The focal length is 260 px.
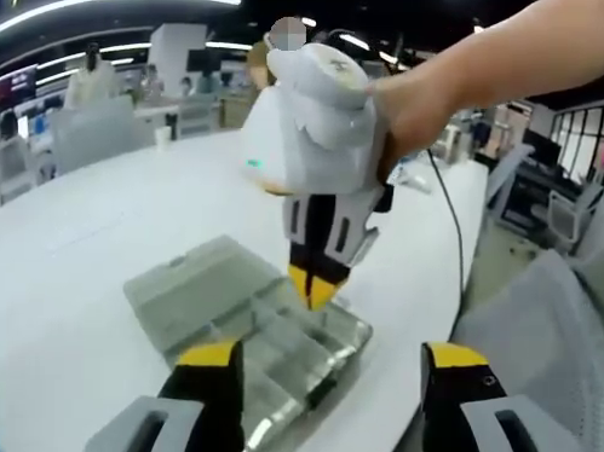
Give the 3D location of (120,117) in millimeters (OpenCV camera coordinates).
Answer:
(-862, -507, 900)

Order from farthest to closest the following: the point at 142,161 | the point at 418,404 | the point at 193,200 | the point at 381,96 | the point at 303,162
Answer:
the point at 142,161 → the point at 193,200 → the point at 418,404 → the point at 381,96 → the point at 303,162

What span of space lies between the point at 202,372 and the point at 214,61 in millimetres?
4197

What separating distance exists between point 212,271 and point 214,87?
375.5 cm

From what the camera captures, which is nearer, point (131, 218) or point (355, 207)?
point (355, 207)

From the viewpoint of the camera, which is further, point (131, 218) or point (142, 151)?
point (142, 151)

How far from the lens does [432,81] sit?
14.5 cm

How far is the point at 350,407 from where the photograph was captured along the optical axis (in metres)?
0.192

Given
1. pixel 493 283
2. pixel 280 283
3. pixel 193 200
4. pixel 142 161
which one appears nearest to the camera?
pixel 280 283

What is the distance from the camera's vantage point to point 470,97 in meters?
0.144

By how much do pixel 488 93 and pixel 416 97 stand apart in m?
0.061

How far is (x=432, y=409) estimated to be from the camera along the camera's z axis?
63 millimetres

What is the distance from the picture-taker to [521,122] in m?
3.505

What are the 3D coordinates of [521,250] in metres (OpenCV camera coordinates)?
(2.206, 0.233, 1.896)

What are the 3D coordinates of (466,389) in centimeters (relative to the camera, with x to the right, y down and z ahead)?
(5.4, 5.6, 6.0)

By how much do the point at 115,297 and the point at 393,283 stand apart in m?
0.397

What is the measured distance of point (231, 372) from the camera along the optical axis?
0.082 meters

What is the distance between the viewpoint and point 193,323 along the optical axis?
0.235 meters

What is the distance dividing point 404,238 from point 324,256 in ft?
1.047

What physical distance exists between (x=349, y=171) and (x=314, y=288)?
113mm

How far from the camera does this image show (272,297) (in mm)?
274

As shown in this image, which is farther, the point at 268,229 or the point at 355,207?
the point at 268,229

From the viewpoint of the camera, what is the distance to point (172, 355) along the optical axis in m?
0.182
